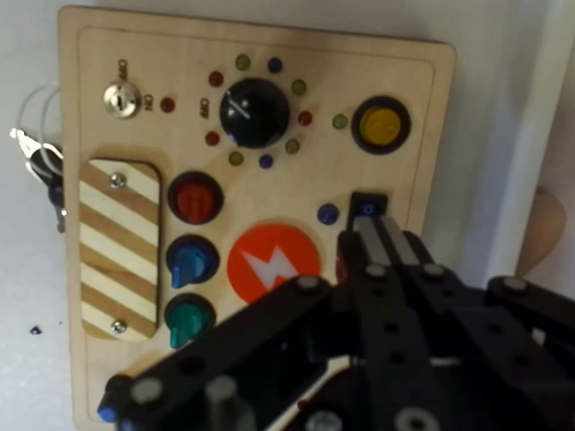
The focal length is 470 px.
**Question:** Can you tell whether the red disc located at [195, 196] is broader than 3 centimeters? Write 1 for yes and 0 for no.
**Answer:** 0

